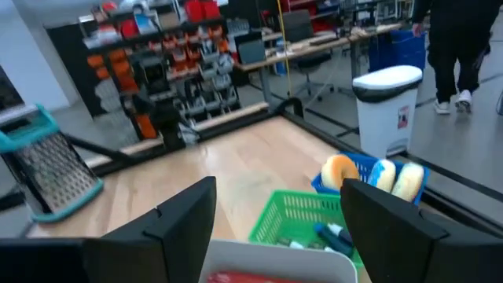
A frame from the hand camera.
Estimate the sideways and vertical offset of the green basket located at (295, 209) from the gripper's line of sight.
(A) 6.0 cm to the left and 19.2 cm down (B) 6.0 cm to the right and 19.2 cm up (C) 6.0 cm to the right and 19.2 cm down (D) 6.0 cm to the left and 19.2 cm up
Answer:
(C) 6.0 cm to the right and 19.2 cm down
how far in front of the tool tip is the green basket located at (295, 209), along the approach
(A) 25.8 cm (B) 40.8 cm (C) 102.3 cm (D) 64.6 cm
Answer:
(A) 25.8 cm
